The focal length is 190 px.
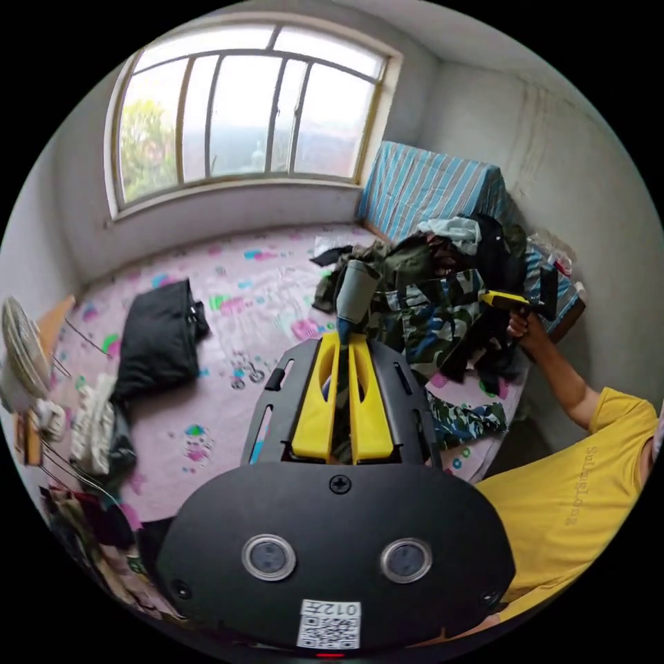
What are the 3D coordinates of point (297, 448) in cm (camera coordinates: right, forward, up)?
(-1.3, 6.2, -4.0)

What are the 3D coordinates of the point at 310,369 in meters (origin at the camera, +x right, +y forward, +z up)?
(-0.012, 0.094, -0.015)

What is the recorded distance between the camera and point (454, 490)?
0.04 meters

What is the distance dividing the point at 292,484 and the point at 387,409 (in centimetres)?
4.7

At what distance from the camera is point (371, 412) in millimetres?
75

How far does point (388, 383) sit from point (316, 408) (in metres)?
0.04

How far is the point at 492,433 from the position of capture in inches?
23.21

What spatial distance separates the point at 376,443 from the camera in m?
0.06

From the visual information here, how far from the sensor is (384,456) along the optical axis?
0.06 metres

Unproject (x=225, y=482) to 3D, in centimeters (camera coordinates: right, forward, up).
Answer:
(-3.3, 4.4, -4.4)

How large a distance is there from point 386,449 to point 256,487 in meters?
0.04

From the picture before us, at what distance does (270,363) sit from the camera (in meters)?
0.66

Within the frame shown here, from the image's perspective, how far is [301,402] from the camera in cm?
7.8

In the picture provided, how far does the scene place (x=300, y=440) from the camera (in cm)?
6.4

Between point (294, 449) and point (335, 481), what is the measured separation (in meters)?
0.02

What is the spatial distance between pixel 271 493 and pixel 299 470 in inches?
0.43

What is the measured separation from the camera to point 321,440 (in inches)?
2.55
